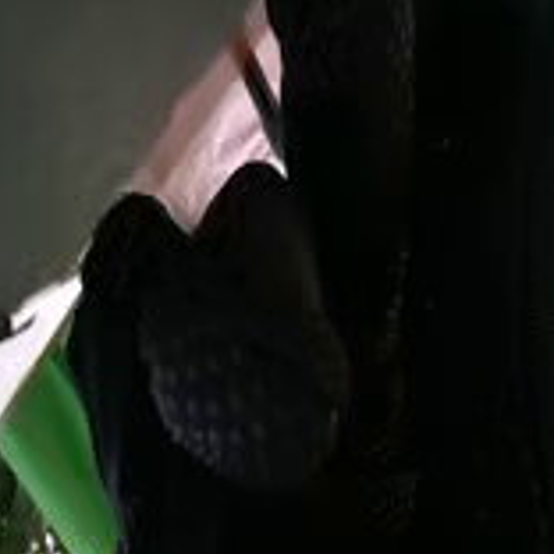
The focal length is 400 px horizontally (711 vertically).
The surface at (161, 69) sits 9.0 inches from the camera.
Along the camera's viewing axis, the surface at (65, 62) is 5.7 inches out.
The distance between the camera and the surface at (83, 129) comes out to 7.3 inches.
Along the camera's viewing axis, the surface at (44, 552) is 94.5 inches out.
